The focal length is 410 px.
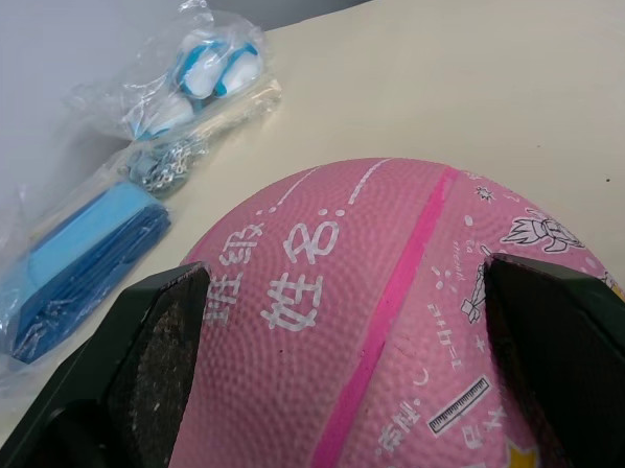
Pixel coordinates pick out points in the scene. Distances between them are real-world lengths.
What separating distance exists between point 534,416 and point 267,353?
2.13 inches

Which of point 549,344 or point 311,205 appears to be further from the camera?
point 311,205

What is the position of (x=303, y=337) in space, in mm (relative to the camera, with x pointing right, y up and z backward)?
(-2, -22, -85)

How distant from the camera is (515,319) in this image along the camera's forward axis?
0.277 feet

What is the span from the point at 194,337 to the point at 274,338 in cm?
1.8

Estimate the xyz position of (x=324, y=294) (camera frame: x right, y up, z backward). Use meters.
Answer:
(0.003, -0.013, -0.089)

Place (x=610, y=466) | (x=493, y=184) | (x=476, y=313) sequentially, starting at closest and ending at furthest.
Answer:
(x=610, y=466)
(x=476, y=313)
(x=493, y=184)

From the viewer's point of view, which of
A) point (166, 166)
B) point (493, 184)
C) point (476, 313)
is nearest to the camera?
point (476, 313)

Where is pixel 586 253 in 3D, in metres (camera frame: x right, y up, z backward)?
(0.071, -0.005, -0.105)

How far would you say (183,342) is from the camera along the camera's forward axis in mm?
85

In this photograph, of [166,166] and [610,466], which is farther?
[166,166]

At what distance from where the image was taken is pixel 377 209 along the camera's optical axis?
101 mm

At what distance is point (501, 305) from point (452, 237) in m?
0.019

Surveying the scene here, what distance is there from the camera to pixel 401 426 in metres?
0.074

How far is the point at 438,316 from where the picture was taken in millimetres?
85

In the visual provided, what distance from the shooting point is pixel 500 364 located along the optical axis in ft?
0.275

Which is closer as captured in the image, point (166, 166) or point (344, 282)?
point (344, 282)

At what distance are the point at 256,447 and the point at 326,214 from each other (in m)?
0.055

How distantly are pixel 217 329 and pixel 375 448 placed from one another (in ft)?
0.140

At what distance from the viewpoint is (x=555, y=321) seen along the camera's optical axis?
0.238ft

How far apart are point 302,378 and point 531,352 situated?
45 millimetres

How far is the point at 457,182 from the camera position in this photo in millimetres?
114

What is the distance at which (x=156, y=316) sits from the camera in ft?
0.236
